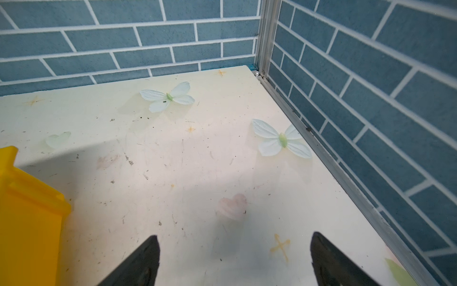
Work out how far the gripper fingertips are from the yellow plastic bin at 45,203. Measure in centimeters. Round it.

19 centimeters

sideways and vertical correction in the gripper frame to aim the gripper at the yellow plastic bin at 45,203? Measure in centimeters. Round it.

18 centimeters left, then 3 centimeters down

